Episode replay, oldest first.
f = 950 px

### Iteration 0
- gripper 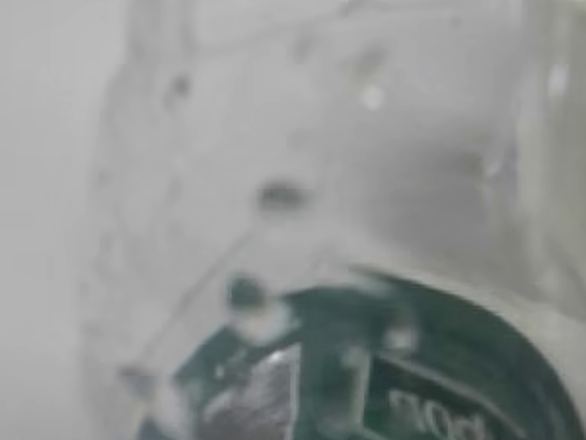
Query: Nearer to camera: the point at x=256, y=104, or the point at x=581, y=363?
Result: The point at x=581, y=363.
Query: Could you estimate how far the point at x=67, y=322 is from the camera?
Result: 23.8 centimeters.

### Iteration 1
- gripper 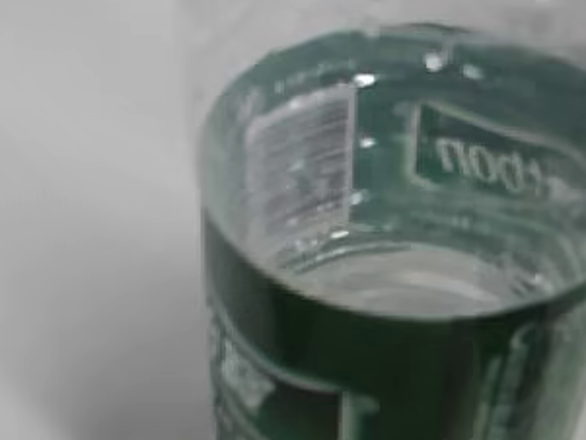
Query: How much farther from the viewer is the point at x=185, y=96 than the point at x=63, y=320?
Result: 6.6 centimeters.
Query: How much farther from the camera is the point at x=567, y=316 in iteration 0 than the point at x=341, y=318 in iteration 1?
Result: 13.2 centimeters.

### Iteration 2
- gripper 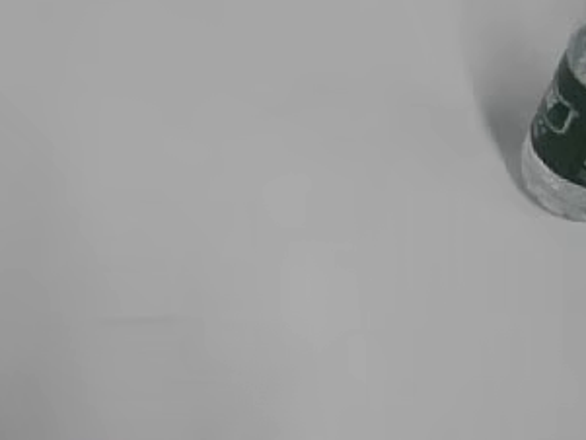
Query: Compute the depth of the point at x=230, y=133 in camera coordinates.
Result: 46.1 centimeters.
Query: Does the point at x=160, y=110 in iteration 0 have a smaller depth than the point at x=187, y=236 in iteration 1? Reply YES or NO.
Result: NO.
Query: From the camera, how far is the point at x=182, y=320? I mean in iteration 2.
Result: 39.0 centimeters.
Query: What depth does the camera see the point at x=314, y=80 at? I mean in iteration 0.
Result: 32.9 centimeters.
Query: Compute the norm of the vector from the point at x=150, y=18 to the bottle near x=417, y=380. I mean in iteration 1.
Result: 21.9 centimeters.
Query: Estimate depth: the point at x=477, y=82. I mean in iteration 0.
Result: 32.3 centimeters.
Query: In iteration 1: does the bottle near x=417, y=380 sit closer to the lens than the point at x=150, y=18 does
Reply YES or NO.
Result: YES.
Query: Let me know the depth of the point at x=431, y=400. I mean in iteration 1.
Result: 11.1 centimeters.
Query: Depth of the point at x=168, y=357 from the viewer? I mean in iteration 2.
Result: 37.8 centimeters.
